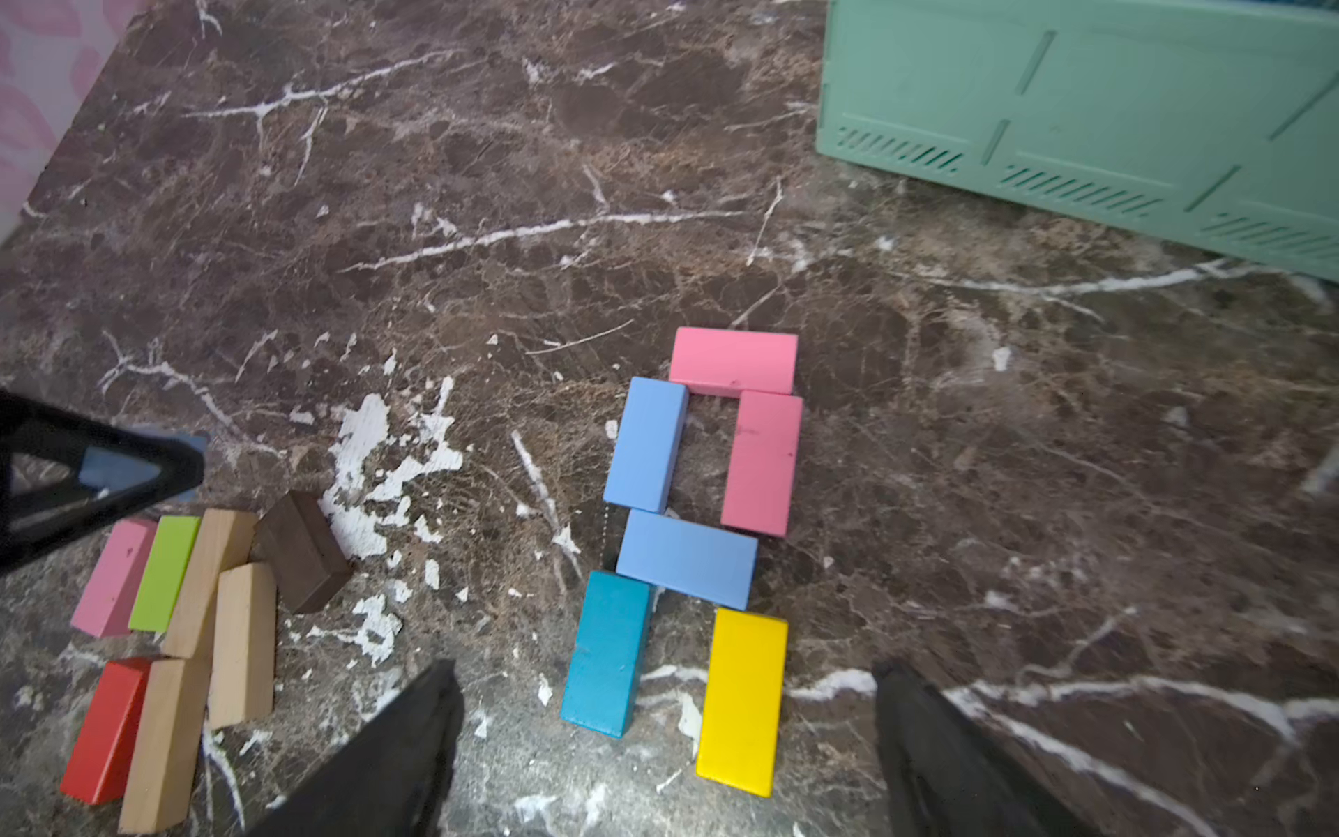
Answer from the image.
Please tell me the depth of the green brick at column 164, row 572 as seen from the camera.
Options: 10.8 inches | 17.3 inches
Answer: 10.8 inches
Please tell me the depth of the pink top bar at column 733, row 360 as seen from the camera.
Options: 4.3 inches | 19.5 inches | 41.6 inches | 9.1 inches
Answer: 9.1 inches
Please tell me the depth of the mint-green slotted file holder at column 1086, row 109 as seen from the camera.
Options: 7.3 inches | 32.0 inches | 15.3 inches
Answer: 7.3 inches
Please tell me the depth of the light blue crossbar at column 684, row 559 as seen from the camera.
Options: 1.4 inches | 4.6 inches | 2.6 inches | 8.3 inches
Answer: 8.3 inches
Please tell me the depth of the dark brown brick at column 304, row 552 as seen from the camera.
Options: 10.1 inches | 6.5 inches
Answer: 10.1 inches
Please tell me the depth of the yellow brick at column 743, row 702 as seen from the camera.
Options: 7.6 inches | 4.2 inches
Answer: 7.6 inches
